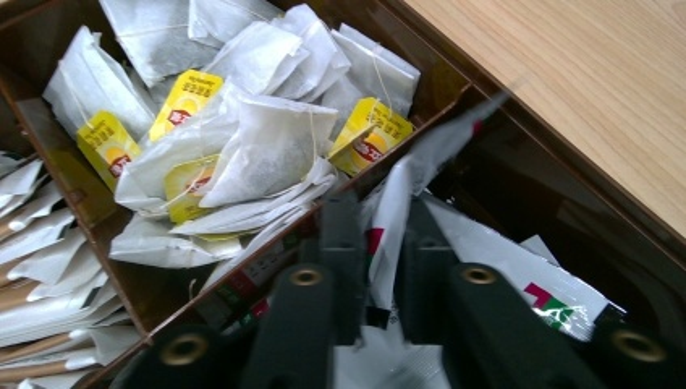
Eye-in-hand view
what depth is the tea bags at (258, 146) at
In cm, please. About 12.1 cm.
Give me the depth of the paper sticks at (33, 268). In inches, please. The paper sticks at (33, 268) sits about 4.4 in away.
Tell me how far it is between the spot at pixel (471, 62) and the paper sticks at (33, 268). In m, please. Looks like 0.156 m.
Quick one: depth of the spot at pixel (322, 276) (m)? Roughly 0.068 m from the viewpoint.
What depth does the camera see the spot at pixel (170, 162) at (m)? 0.113 m from the camera.
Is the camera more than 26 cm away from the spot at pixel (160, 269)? Nope
